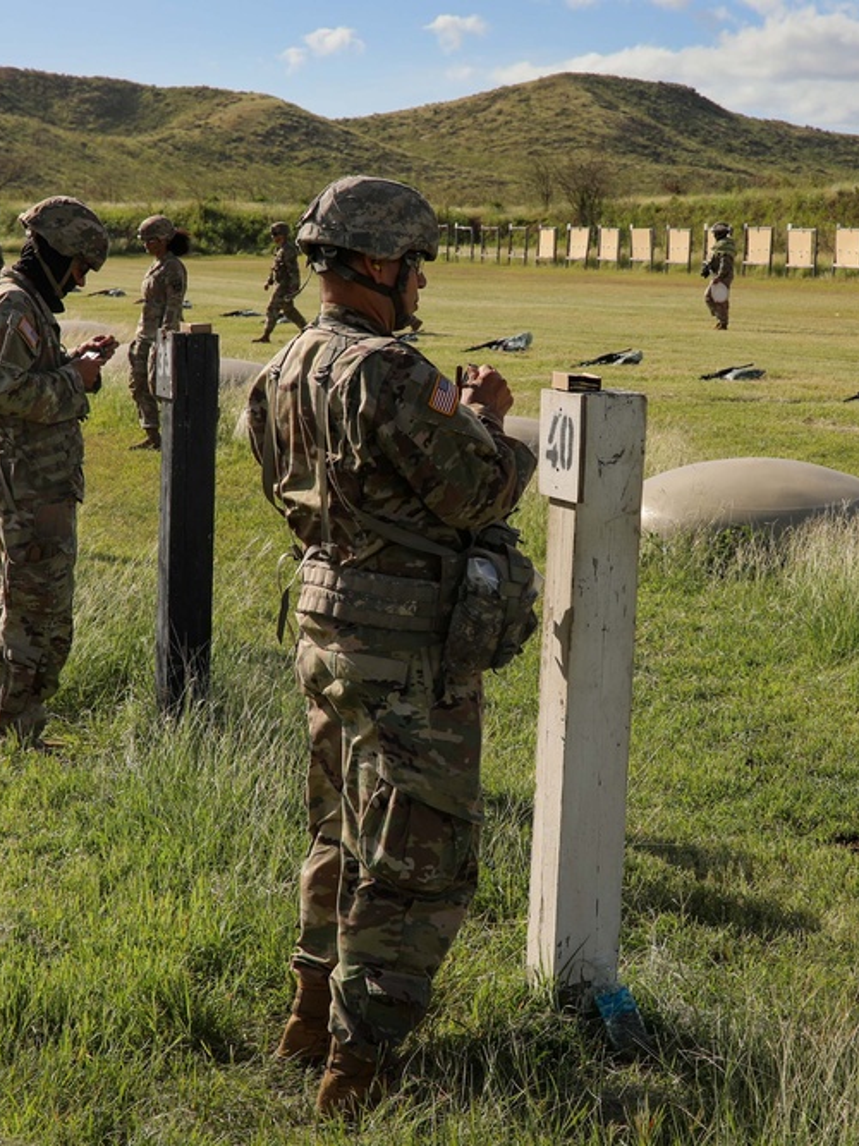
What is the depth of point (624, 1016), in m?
3.387
